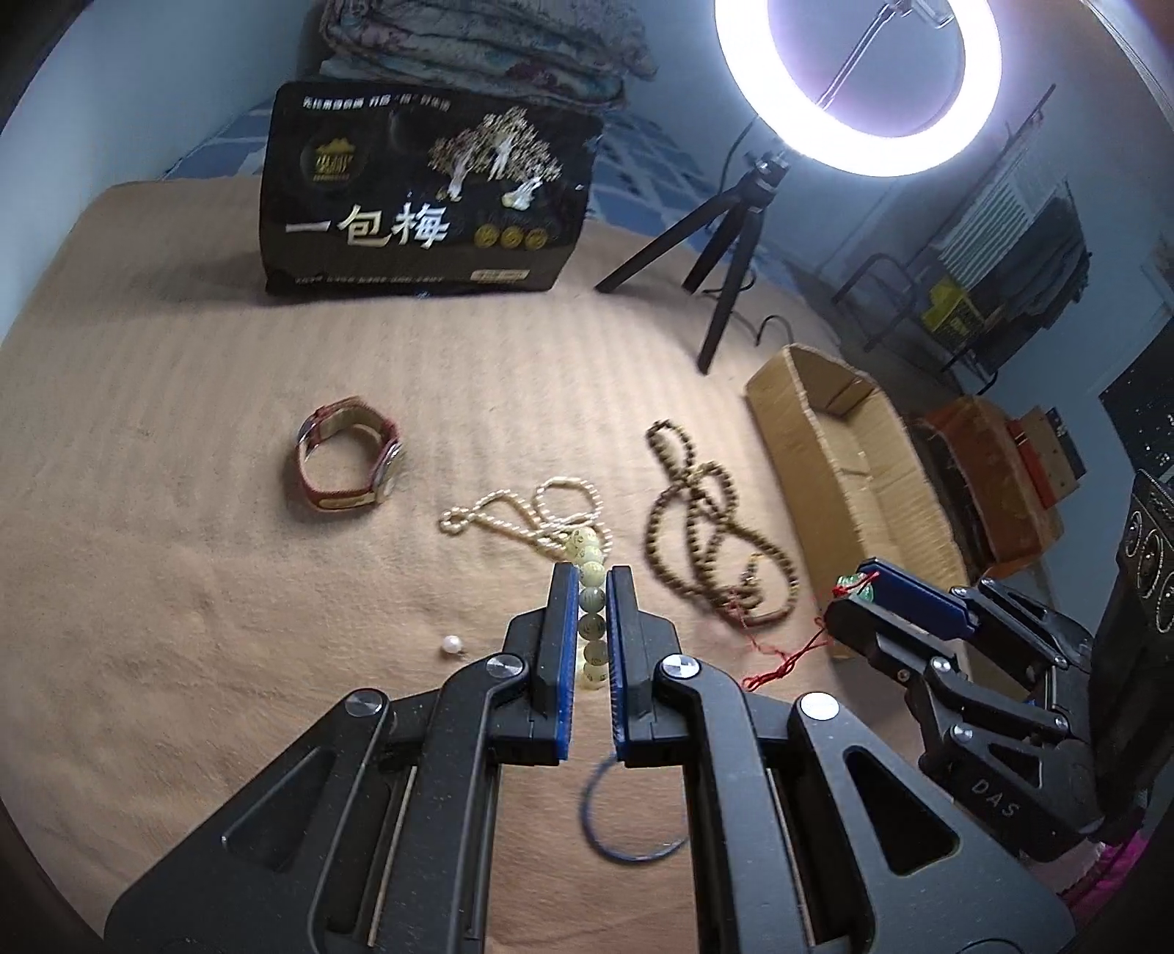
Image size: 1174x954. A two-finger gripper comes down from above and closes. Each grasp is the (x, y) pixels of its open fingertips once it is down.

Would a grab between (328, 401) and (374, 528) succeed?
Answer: Yes

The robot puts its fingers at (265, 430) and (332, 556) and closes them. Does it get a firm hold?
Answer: No

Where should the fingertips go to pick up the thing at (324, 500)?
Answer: [[279, 466], [426, 454]]

